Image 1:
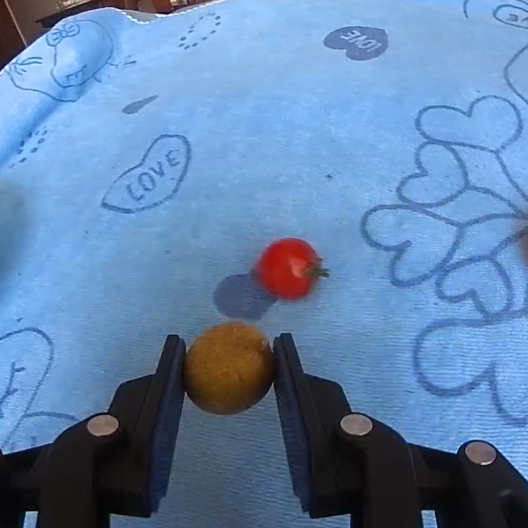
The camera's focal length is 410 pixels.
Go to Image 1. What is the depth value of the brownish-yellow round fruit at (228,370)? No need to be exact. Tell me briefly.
Along the camera's viewing axis, the brownish-yellow round fruit at (228,370) is 0.11 meters out.
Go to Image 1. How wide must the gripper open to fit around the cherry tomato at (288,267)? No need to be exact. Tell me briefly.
The true width of the cherry tomato at (288,267) is 0.03 meters.
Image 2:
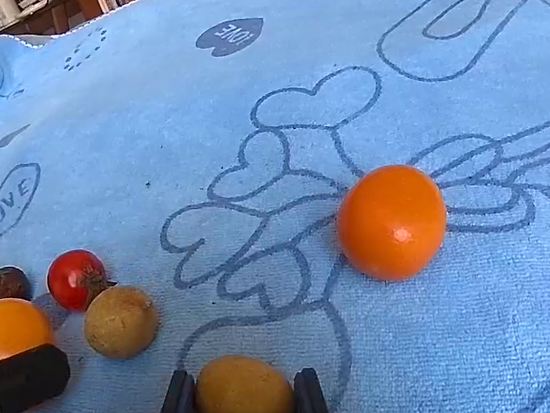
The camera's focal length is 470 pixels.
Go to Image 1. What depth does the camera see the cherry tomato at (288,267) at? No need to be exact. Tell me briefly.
The z-distance from the camera to the cherry tomato at (288,267) is 0.17 meters.
